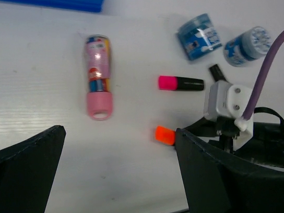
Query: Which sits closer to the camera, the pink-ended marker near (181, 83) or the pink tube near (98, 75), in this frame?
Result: the pink tube
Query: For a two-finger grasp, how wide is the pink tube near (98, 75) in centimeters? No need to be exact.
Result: 3 cm
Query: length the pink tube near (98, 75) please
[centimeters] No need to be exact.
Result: 14 cm
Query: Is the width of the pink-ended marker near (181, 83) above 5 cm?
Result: no
